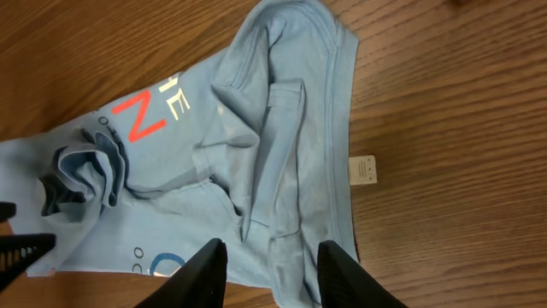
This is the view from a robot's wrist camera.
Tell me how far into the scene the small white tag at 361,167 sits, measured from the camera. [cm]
Close to 25.4 cm.
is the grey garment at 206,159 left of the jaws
Yes.
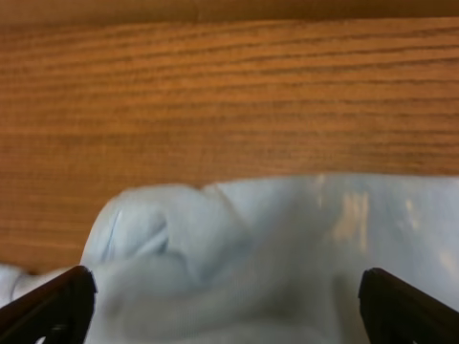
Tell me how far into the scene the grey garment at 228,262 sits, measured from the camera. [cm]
Close to 12.9 cm.
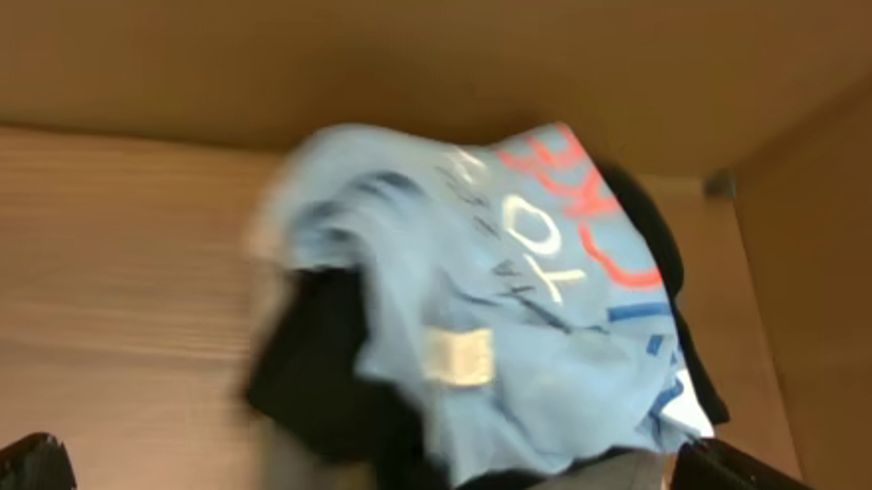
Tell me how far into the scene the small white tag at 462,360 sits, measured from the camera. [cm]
Close to 30.2 cm.
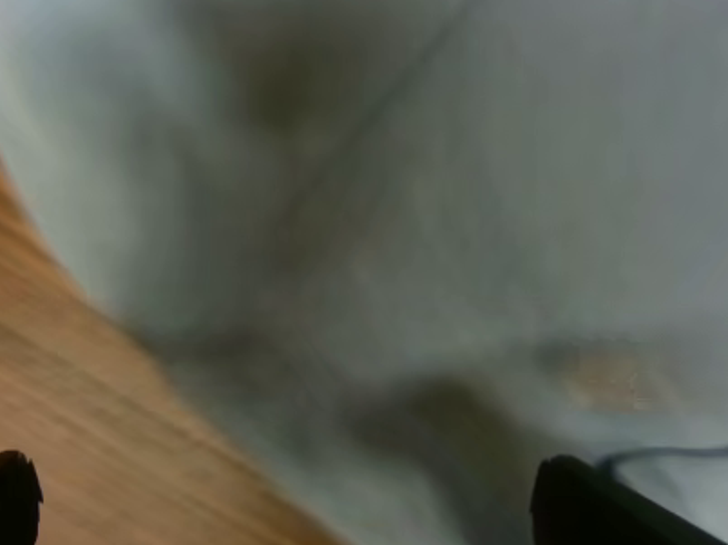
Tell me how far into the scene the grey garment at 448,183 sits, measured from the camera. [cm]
Close to 12.1 cm.
